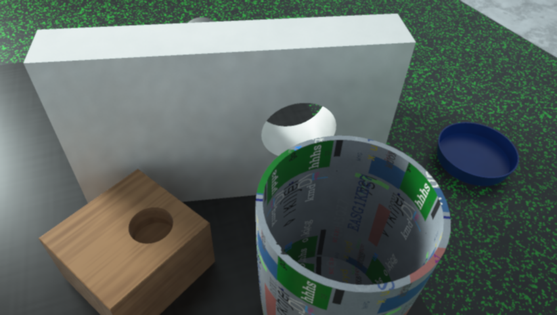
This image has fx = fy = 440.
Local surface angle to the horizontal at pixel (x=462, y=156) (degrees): 0
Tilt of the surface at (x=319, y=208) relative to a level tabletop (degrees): 88
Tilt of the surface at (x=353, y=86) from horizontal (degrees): 90
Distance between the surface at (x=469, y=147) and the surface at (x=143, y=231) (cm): 28
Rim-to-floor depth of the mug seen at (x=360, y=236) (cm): 11
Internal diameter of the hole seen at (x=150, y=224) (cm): 3
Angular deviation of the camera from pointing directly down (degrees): 43
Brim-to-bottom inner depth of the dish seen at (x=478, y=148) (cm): 1
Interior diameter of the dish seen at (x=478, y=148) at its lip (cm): 6
